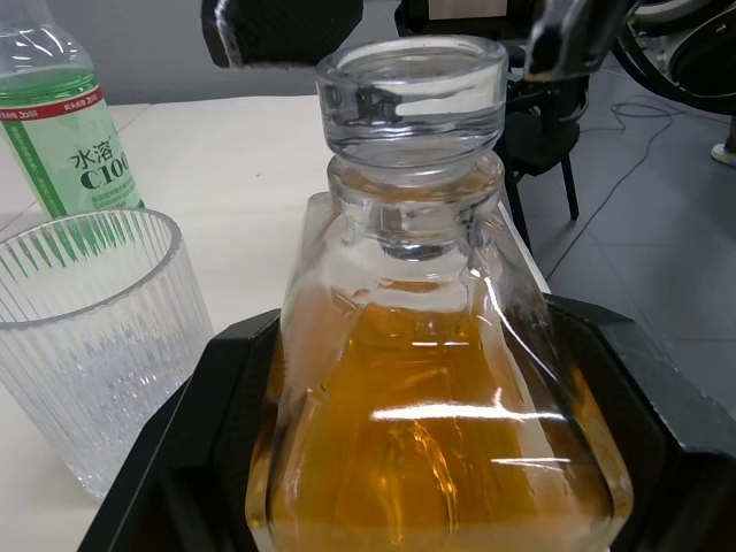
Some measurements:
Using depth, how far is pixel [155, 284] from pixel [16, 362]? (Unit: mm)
Around 42 millimetres, point to point.
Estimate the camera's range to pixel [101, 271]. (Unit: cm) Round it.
18 centimetres.
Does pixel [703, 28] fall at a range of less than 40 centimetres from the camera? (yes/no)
Yes
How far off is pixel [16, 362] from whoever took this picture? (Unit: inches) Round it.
5 inches or so.
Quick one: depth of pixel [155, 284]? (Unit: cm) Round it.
Roughly 14 centimetres.
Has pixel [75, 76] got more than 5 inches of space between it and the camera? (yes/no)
Yes
